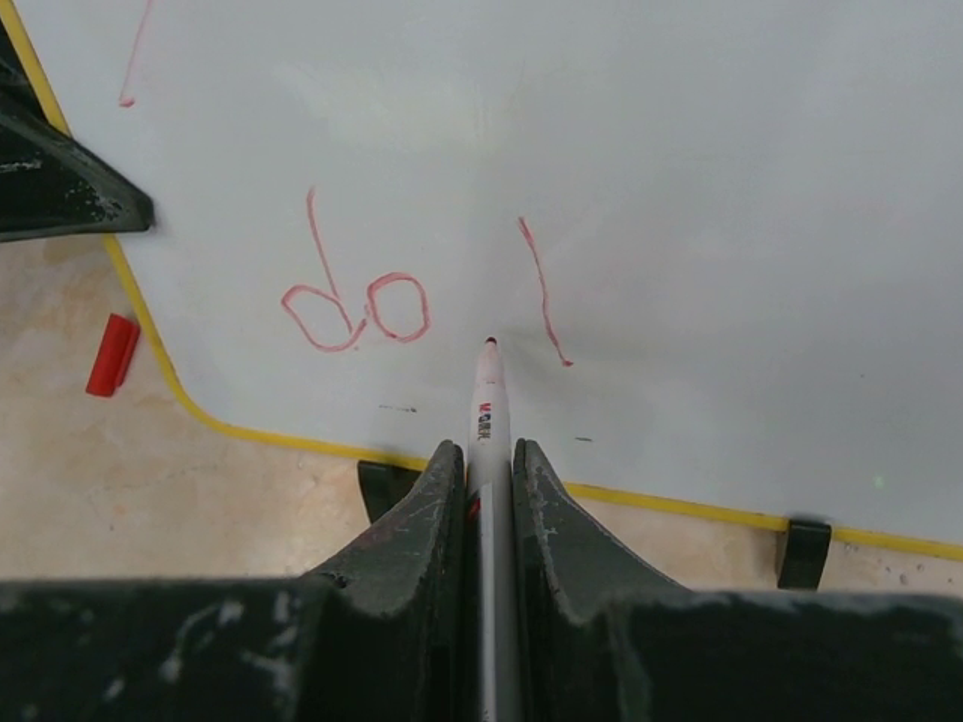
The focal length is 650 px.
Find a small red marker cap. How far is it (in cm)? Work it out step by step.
Pixel: (121, 334)
Opposite edges: (101, 396), (126, 319)
Size in the image = √((126 − 101)² + (396 − 319)²) = 81 px
True size ≈ 4.0 cm
Distance from the camera = focal length × true size ÷ size in the image = 650 × 4.0 ÷ 81 = 32.1 cm
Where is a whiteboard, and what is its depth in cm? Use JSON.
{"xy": [820, 187], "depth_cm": 16.1}
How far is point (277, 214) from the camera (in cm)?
20.9
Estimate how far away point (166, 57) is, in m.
0.186
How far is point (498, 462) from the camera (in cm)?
13.5
